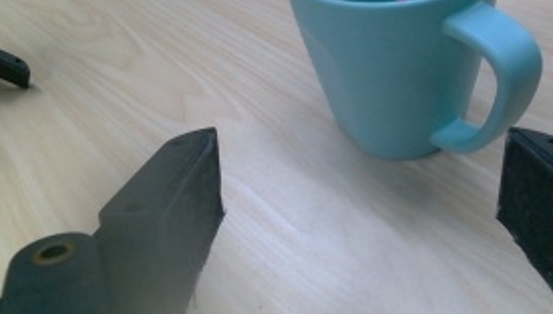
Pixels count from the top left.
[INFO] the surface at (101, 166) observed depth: 27 cm
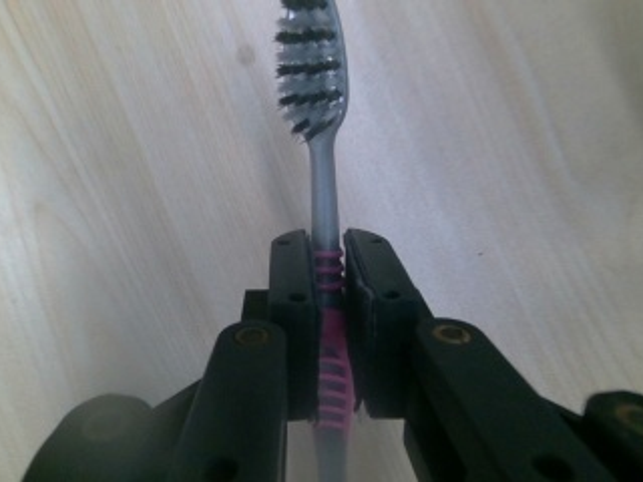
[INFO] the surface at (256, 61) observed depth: 14 cm
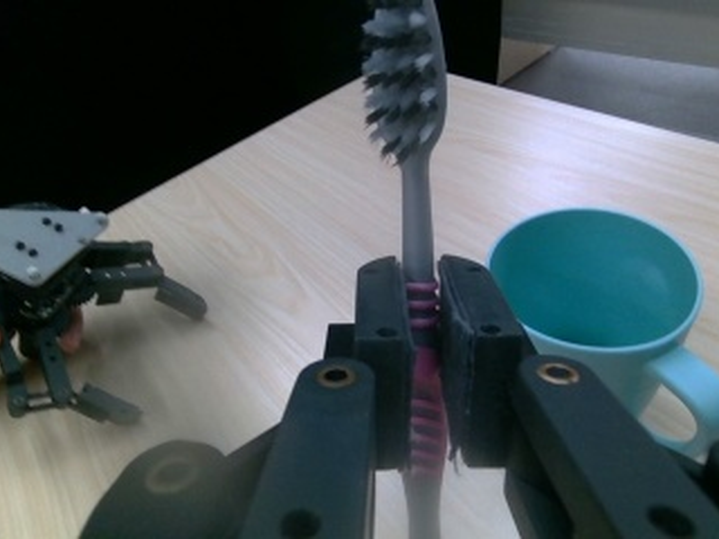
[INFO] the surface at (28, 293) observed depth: 30 cm
